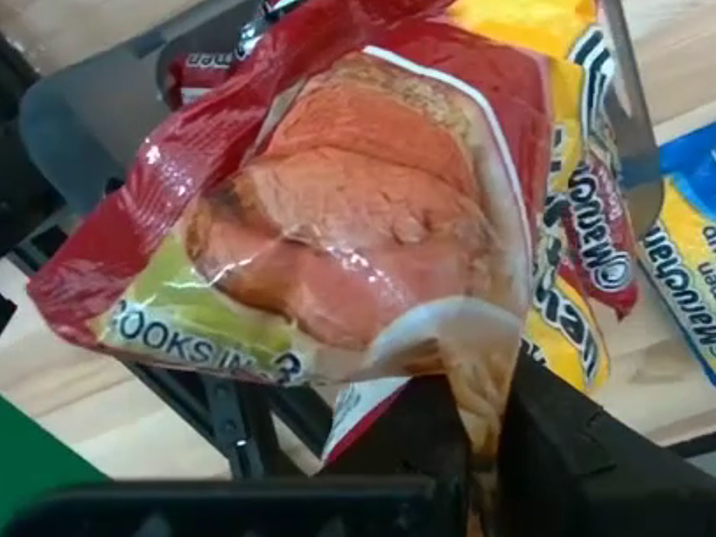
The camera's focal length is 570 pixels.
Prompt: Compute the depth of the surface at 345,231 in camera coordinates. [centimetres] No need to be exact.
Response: I'd estimate 7 cm.

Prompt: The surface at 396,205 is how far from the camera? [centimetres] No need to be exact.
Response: About 7 cm.

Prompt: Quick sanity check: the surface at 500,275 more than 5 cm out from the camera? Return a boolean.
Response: true

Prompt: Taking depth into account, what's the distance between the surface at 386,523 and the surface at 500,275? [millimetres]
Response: Best guess: 45 mm.

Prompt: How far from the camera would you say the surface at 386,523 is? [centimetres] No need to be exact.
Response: That's 4 cm.

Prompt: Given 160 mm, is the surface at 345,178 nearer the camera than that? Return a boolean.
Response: true

